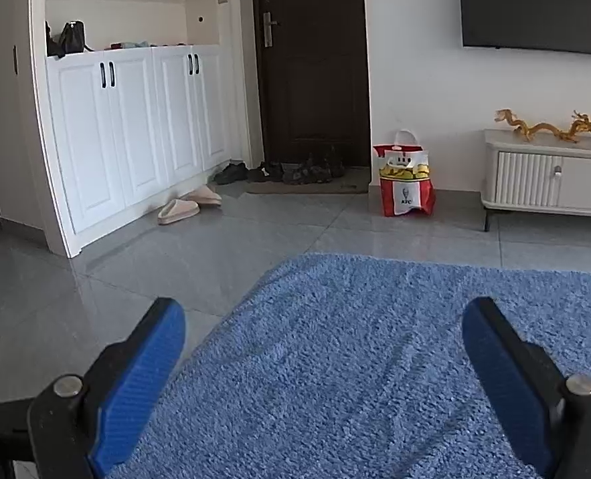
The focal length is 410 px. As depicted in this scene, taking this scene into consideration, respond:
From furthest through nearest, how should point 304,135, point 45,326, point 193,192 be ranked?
1. point 304,135
2. point 193,192
3. point 45,326

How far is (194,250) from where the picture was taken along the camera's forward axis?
6.099 feet

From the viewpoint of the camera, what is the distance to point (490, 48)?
160.7 cm

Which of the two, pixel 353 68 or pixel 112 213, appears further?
pixel 353 68

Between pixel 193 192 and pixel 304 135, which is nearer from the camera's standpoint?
pixel 193 192

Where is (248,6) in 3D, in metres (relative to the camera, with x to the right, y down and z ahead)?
(-0.366, -1.669, 2.616)

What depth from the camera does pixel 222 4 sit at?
2550 mm

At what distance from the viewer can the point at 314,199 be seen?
2.332m

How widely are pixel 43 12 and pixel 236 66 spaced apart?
153.9 centimetres

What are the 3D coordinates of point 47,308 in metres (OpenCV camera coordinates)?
(-1.009, 0.308, 1.447)

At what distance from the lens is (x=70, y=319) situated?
1.380m

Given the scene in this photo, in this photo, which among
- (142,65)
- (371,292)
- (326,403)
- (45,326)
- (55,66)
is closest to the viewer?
(326,403)

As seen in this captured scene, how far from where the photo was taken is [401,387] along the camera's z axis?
0.378 m

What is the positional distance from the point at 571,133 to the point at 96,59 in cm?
231.5

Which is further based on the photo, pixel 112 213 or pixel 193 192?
pixel 193 192

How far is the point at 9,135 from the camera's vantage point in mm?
1754

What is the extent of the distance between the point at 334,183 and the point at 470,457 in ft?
7.541

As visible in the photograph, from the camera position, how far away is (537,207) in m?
1.569

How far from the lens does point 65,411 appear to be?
0.072 meters

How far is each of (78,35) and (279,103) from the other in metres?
1.583

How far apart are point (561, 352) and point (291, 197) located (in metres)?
2.083

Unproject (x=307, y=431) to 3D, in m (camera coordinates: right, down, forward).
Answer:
(0.008, 0.173, 0.341)

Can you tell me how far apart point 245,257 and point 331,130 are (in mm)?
1430
